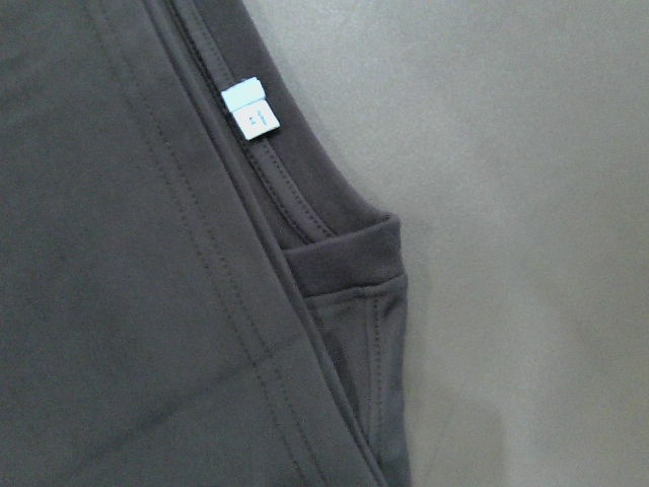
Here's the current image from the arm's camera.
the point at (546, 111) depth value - 15.9 cm
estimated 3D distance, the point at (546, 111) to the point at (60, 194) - 16.5 cm
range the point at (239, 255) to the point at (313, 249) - 2.5 cm
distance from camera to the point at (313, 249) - 15.2 cm
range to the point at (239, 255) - 15.4 cm
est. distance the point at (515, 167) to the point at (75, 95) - 14.8 cm
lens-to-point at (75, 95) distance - 15.4 cm
